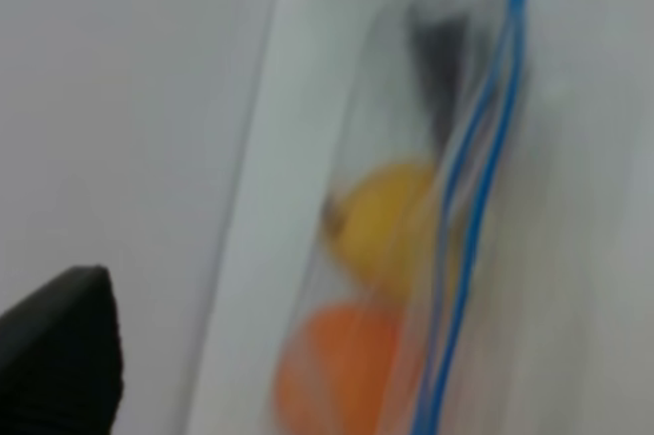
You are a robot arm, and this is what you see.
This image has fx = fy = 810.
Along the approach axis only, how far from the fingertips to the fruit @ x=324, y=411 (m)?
0.244 m

